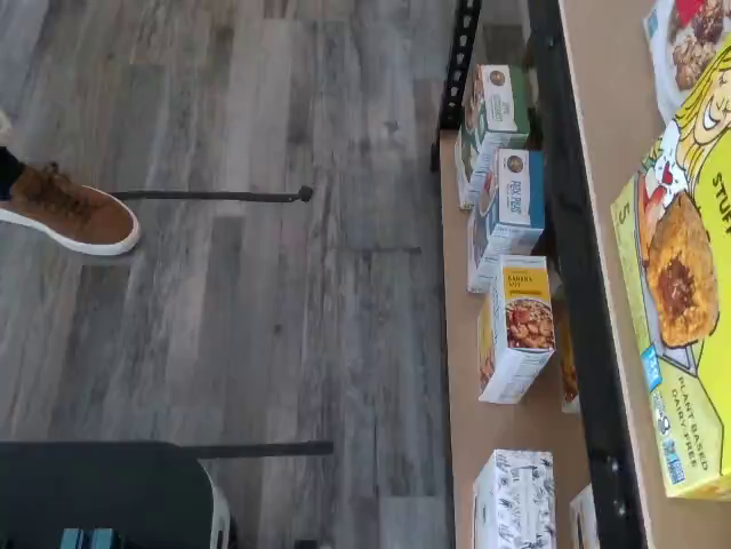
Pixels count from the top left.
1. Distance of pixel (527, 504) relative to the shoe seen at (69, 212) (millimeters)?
about 855 mm
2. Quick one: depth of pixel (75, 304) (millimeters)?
about 1114 mm
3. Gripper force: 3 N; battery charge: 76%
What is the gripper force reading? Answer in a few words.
3 N
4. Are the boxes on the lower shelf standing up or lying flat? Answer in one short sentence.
The boxes are standing upright.
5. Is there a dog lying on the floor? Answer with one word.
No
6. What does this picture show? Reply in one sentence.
The picture looks down on shelves holding boxed food products beside a grey wood-look floor, with a person's brown shoe at the left.
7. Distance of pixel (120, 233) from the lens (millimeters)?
about 1168 mm
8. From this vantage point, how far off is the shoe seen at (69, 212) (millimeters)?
about 1140 mm
